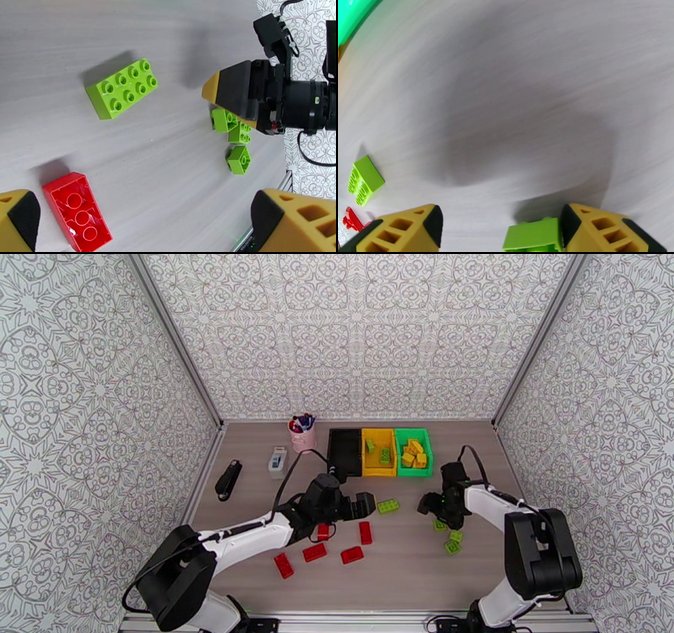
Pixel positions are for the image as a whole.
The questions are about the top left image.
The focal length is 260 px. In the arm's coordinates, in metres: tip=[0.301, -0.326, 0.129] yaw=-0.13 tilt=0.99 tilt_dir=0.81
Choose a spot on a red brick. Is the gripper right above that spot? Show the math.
Red brick: pixel (76, 213)
Going straight down, the gripper lands at: (36, 181)
Error right in the picture ≈ 0.025 m
Error up in the picture ≈ -0.022 m
Picture right, in the arm's axes = (cos(yaw), sin(yaw)) = (cos(-0.13), sin(-0.13)) = (0.992, -0.130)
Picture up, in the arm's axes = (-sin(yaw), cos(yaw)) = (0.130, 0.992)
Move = error right × picture right + error up × picture up = 0.025 × (0.992, -0.130) + (-0.022) × (0.130, 0.992) = (0.022, -0.025) m
Goal = tip + move = (0.301, -0.326) + (0.022, -0.025) = (0.323, -0.351) m
Distance to move = √(0.022² + (-0.025)²) = 0.033 m
Lined up (within 0.02 m)? 0.033 ≥ 0.02, so no
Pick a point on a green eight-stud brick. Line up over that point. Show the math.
Green eight-stud brick: pixel (122, 88)
Going straight down, the gripper lands at: (36, 181)
Error right in the picture ≈ 0.065 m
Error up in the picture ≈ 0.081 m
Picture right, in the arm's axes = (cos(yaw), sin(yaw)) = (cos(-0.13), sin(-0.13)) = (0.992, -0.130)
Picture up, in the arm's axes = (-sin(yaw), cos(yaw)) = (0.130, 0.992)
Move = error right × picture right + error up × picture up = 0.065 × (0.992, -0.130) + 0.081 × (0.130, 0.992) = (0.075, 0.072) m
Goal = tip + move = (0.301, -0.326) + (0.075, 0.072) = (0.376, -0.254) m
Distance to move = √(0.075² + 0.072²) = 0.104 m
Lined up to begin with (within 0.02 m)? 0.104 ≥ 0.02, so no
